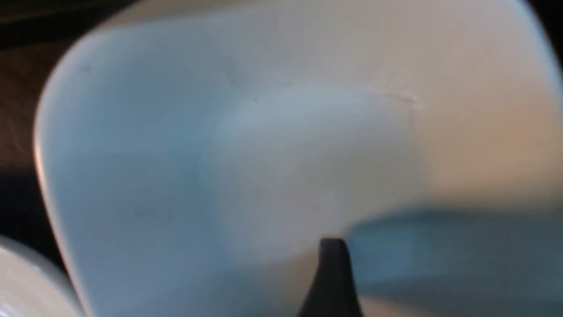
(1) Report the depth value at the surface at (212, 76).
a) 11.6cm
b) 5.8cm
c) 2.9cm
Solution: a
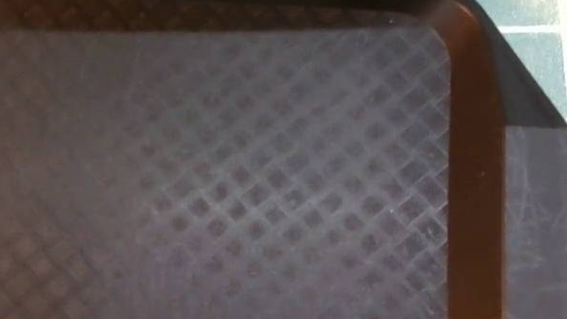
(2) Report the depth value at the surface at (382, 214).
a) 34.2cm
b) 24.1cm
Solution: a
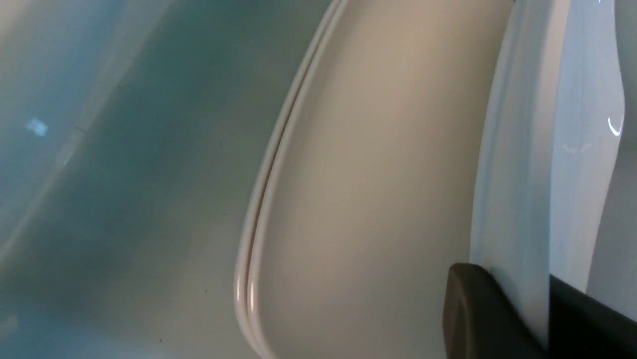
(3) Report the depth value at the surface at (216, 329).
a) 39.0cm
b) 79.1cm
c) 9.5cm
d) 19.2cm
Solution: d
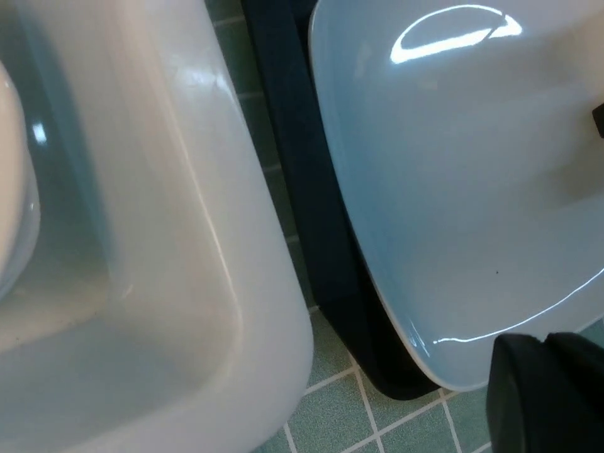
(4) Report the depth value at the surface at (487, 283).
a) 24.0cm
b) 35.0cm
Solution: b
